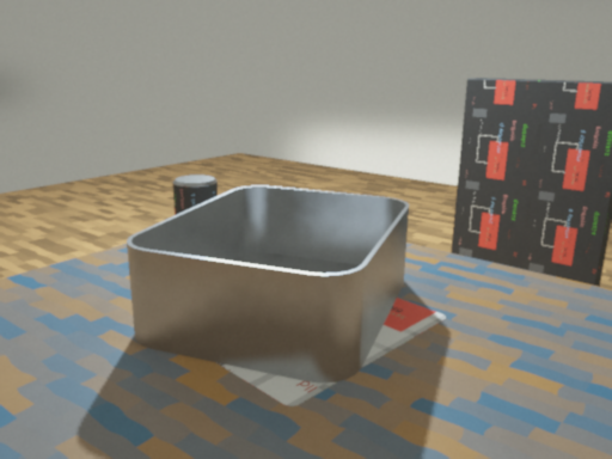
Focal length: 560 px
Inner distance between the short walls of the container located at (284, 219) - 31.1 cm
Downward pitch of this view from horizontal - 17°
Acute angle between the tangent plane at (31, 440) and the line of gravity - 90°
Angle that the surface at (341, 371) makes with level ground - 90°
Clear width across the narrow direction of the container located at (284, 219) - 25.1 cm
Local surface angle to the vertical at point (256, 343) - 0°
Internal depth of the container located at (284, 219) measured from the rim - 10.6 cm
